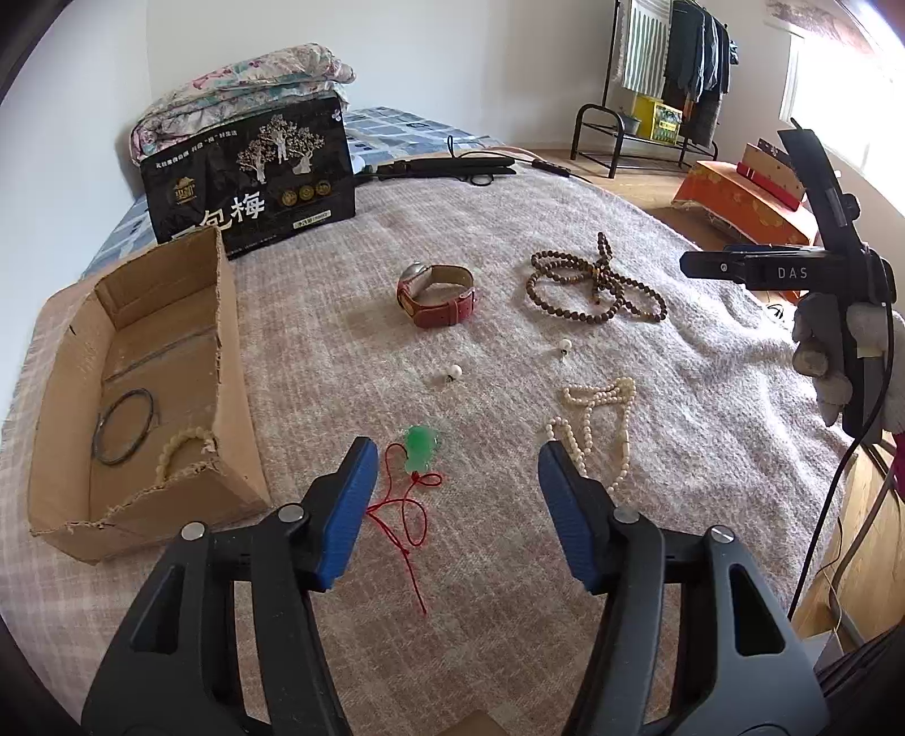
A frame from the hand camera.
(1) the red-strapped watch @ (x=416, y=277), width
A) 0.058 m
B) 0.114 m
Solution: A
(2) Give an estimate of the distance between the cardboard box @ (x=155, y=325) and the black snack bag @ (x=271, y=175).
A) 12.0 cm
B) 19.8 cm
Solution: B
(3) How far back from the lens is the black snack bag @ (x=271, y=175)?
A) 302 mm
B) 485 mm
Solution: A
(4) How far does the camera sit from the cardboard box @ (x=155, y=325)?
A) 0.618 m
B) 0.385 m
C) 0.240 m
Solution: C
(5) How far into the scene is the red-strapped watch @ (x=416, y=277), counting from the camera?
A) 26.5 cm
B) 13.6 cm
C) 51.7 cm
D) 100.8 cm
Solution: A
